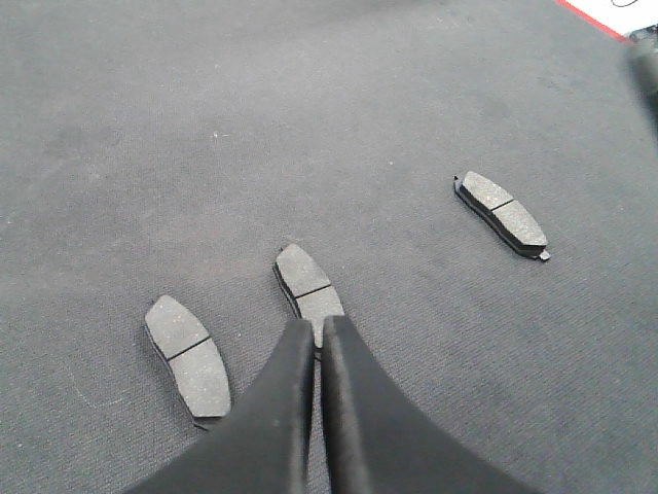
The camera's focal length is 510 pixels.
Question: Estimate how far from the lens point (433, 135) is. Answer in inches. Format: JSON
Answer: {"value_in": 21.6}

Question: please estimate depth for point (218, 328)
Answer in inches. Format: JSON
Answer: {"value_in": 14.8}

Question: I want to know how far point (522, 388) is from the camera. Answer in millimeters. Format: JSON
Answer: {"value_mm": 372}

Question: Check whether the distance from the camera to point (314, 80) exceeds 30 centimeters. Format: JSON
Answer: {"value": true}

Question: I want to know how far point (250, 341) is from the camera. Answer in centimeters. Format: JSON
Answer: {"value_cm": 37.2}

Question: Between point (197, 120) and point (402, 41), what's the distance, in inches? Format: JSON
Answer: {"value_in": 12.1}

